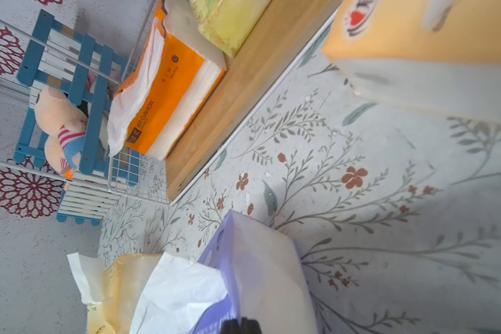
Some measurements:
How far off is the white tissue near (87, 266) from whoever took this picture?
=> 26.9 centimeters
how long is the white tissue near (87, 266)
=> 5.2 centimeters
